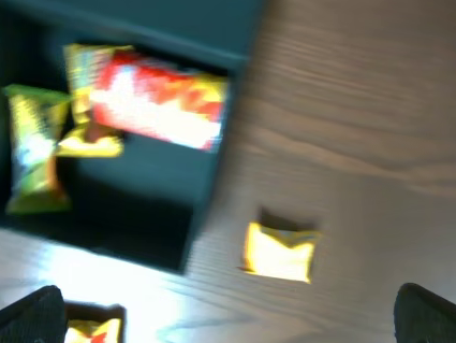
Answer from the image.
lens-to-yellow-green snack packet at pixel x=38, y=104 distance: 30.8 cm.
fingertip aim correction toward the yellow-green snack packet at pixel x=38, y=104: Left: 16.8 cm; up: 0.7 cm.
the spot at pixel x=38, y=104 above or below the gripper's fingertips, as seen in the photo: Above.
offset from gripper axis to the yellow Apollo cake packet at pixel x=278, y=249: Right: 5.1 cm; down: 12.9 cm.
